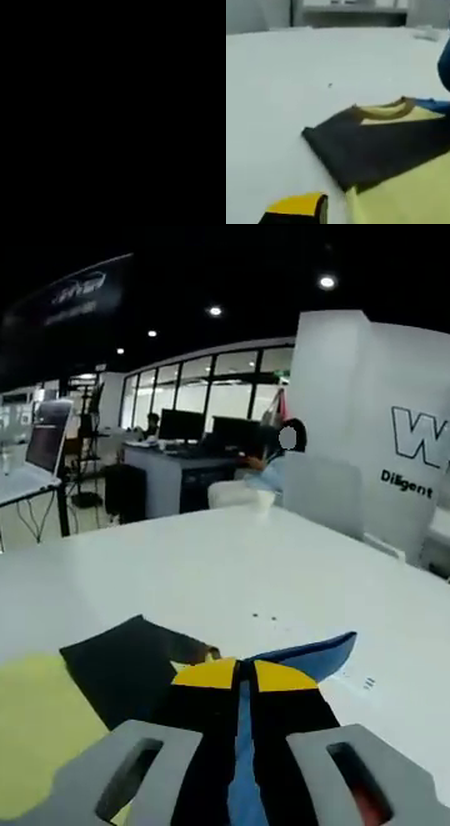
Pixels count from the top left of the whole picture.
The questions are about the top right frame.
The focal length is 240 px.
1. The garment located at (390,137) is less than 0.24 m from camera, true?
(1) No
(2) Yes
1
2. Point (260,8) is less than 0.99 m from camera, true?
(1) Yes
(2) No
2
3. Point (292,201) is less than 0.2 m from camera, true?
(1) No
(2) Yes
2
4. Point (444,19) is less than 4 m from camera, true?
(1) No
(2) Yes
2
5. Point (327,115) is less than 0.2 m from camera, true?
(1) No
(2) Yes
1
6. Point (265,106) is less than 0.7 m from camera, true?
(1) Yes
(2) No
1
